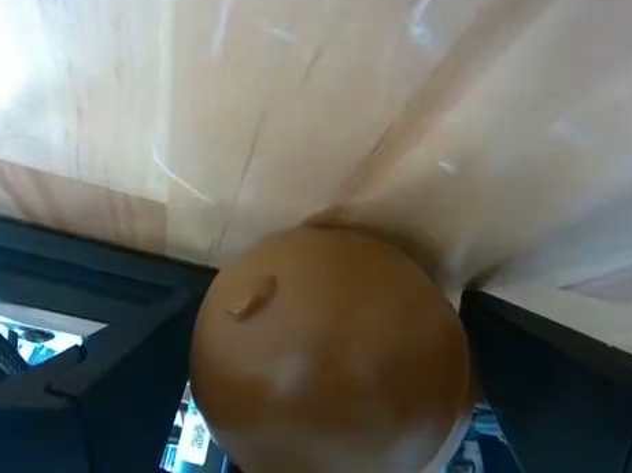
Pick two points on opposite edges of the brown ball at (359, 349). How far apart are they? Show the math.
True size ≈ 5.3 cm
Opposite edges: (192, 349), (468, 349)
Apparent size = 468 − 192 = 276 px
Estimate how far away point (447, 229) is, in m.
0.084
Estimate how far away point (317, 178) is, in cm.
7.6
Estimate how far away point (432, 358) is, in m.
0.078
